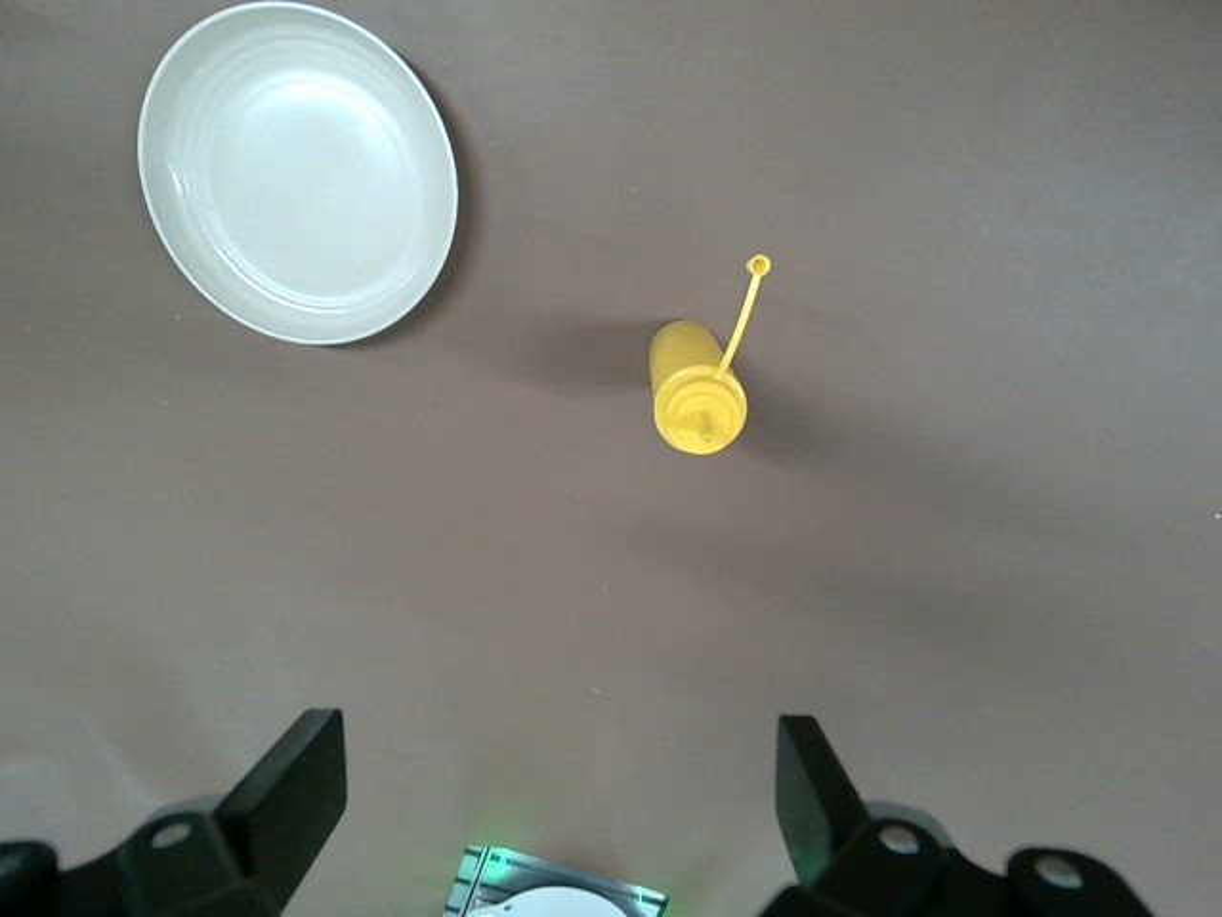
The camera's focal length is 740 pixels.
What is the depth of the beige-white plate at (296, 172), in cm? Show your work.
Real size ≈ 20.0 cm
Edges: (189, 281), (405, 65)
Size in the image = √((405 − 189)² + (281 − 65)²) = 305 px
Depth = focal length × real size / size in the image = 740 × 20.0 / 305 = 48.5 cm
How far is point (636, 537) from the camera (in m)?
0.559
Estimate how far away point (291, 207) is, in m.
0.479
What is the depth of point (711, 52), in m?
0.444
